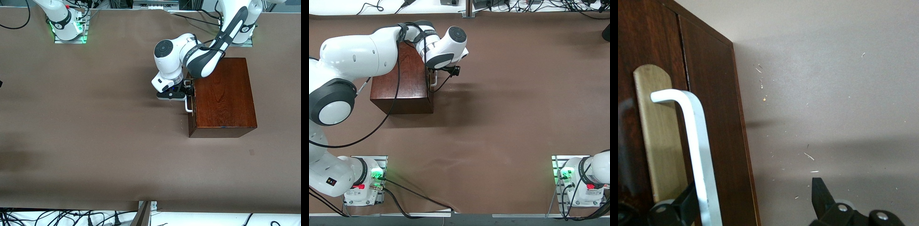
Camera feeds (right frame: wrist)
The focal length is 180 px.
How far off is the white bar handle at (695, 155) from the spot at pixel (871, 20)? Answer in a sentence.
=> The estimated distance from the white bar handle at (695, 155) to the spot at pixel (871, 20) is 10.0 inches.
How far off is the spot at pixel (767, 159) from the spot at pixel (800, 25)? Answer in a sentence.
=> The estimated distance from the spot at pixel (767, 159) to the spot at pixel (800, 25) is 7.7 inches.
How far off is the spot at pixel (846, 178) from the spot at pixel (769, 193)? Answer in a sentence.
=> The estimated distance from the spot at pixel (846, 178) to the spot at pixel (769, 193) is 4.4 inches.
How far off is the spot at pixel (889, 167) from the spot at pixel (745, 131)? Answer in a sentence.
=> The estimated distance from the spot at pixel (889, 167) to the spot at pixel (745, 131) is 7.7 inches.
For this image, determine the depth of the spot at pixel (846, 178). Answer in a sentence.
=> The distance between the lens and the spot at pixel (846, 178) is 9.5 inches.
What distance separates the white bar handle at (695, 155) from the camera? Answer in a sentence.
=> From the lens, the white bar handle at (695, 155) is about 4.7 inches away.
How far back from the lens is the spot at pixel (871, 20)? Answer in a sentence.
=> The distance between the camera and the spot at pixel (871, 20) comes out to 8.9 inches.
